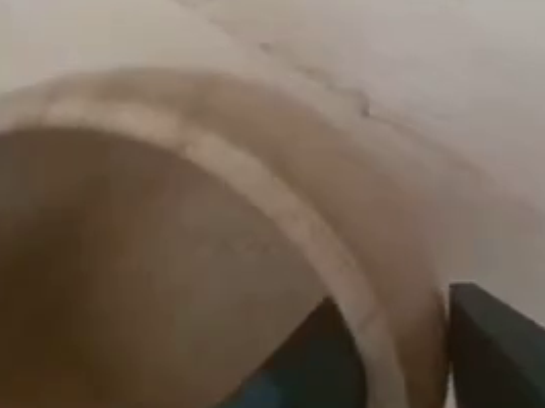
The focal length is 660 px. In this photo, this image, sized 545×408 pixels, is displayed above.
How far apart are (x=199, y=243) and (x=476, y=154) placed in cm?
6.0

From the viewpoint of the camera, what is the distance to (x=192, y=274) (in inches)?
5.33

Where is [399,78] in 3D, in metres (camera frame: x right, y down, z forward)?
(0.027, -0.027, 0.139)

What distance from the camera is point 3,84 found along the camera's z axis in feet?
0.562

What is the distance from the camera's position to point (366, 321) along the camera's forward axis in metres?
0.081

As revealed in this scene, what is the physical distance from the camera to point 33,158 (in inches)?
4.61

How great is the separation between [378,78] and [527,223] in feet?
0.143

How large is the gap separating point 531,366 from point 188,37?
0.110 metres

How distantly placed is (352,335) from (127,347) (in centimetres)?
7.1

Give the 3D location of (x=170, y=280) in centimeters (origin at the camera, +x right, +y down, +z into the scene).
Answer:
(-2.0, 1.5, 13.6)

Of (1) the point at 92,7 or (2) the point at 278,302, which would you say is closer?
(2) the point at 278,302

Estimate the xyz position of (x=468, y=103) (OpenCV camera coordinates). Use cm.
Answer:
(4.1, -2.1, 13.4)

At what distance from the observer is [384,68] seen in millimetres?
140

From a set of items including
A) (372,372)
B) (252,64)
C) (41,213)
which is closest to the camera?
(372,372)

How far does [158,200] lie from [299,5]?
5.3 centimetres

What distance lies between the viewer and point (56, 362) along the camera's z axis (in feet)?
0.437

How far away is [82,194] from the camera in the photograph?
12.6 cm

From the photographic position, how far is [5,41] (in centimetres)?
17.0

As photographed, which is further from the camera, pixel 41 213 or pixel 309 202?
pixel 41 213

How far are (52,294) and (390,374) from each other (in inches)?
3.00

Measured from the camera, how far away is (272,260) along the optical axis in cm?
13.2

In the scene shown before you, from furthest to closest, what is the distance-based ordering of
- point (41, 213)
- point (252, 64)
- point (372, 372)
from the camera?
point (252, 64) > point (41, 213) > point (372, 372)
